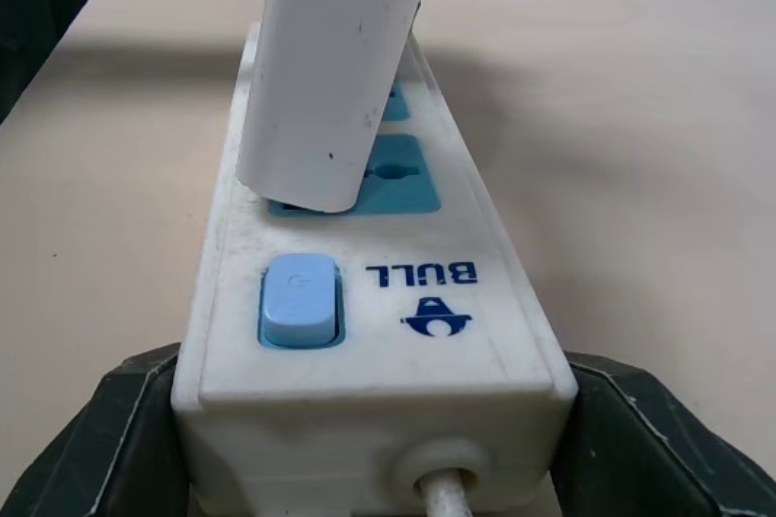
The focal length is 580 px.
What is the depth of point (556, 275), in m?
0.151
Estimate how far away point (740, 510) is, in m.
0.058
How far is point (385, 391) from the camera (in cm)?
7.7
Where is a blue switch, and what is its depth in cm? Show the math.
Pixel: (300, 281)
Edges: (261, 300), (338, 300)
Span in the image = 338 - 261 = 77 px
Real span ≈ 1.1 cm
Distance = focal length · real span / span in the image = 580 · 1.1 / 77 = 8.3 cm
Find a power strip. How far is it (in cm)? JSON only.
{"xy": [385, 358], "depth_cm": 8.1}
